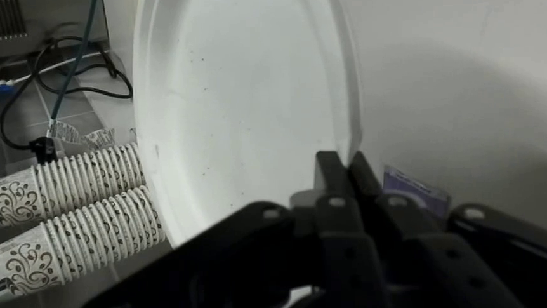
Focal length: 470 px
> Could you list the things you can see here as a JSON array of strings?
["white plate or shallow dish", "black gripper", "stacks of patterned paper cups", "cables", "small purplish-blue object", "grey tiled floor", "pale surface"]
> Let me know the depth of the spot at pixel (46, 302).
That's 66.2 cm.
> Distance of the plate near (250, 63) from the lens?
I'd say 24.6 cm.
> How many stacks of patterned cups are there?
There are two stacks of patterned cups.
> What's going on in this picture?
A black gripper is at the rim of a white plate or shallow dish on a pale surface, with stacks of patterned paper cups and some cables off to the left.
